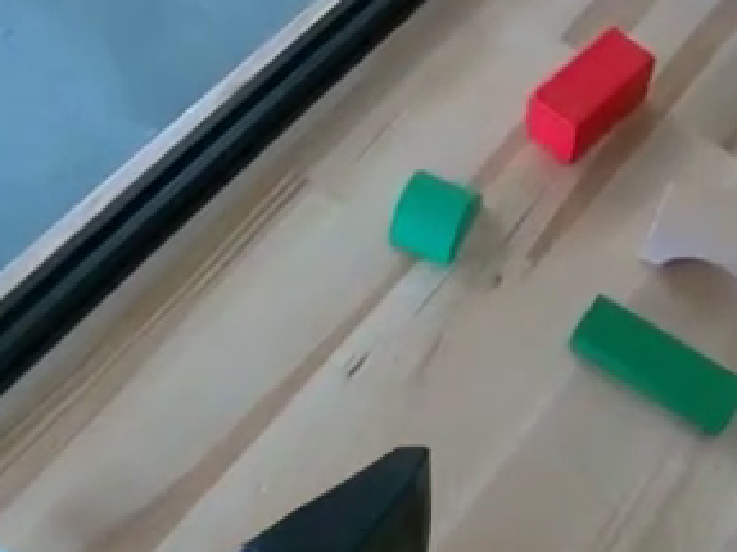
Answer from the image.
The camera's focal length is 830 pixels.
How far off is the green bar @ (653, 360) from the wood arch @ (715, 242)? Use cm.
5.8
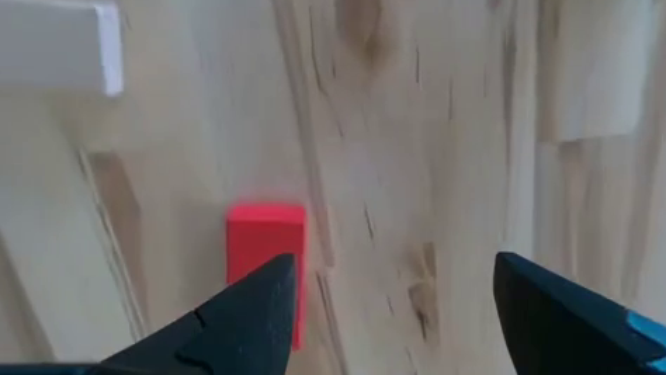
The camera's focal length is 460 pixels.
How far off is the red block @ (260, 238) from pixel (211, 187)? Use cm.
2.9
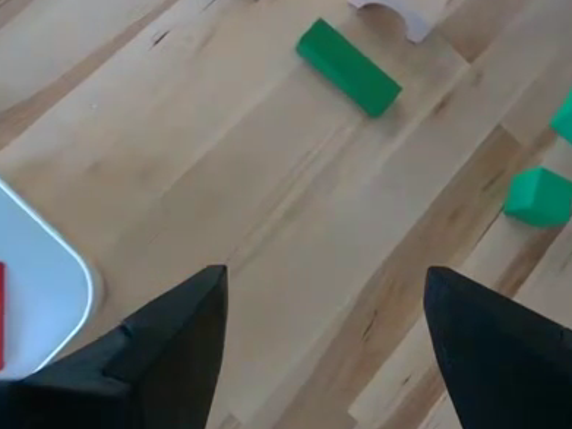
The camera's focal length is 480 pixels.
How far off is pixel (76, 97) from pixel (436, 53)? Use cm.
25.6
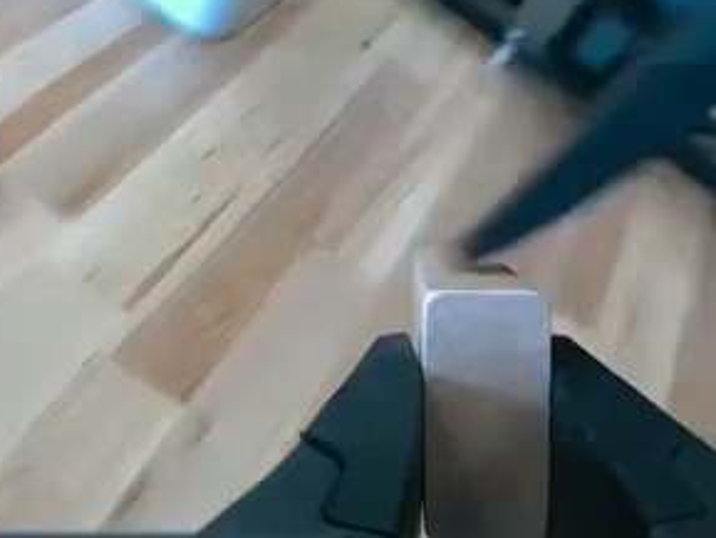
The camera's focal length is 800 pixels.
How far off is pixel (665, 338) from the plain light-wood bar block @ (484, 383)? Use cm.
43.4
